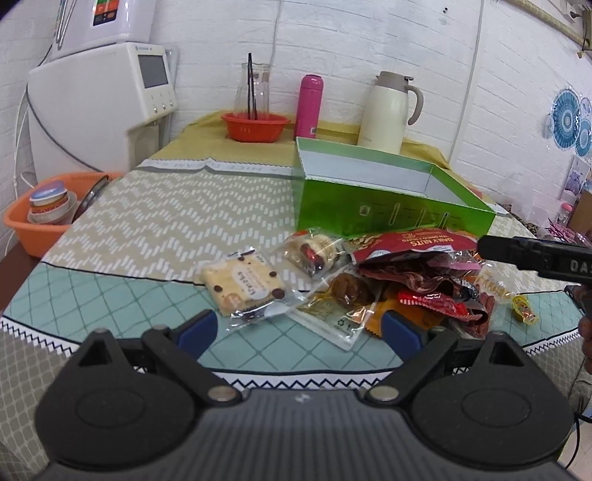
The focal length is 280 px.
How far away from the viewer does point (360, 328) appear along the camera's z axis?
20.1 centimetres

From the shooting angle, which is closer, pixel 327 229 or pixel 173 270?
pixel 173 270

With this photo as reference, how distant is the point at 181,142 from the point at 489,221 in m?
0.671

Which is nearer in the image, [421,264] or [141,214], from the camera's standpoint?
[421,264]

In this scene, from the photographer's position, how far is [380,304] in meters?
0.212

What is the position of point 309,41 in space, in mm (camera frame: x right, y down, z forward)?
(12, -603, 648)

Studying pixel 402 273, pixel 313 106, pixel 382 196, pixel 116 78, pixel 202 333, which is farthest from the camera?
pixel 313 106

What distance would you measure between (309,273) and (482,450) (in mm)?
225

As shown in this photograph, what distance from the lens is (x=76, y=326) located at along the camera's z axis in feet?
0.520

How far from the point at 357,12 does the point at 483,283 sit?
81.5cm

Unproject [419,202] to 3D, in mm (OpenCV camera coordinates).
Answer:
(137, -52, 307)

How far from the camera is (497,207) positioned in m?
0.585

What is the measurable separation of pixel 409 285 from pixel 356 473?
0.184 m

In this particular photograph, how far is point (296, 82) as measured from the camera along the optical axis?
722 millimetres

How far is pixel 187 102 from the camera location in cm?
71.5

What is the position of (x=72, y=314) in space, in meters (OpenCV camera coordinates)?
(-0.197, 0.058, 0.166)

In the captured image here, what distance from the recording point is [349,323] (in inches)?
8.02

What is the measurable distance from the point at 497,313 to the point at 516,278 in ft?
0.402

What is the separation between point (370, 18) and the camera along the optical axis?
607 millimetres

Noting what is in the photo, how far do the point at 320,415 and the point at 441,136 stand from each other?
101.8 cm

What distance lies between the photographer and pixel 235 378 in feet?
0.539

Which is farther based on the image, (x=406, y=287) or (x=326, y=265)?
(x=326, y=265)

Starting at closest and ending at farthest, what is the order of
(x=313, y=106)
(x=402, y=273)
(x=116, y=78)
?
(x=402, y=273)
(x=116, y=78)
(x=313, y=106)
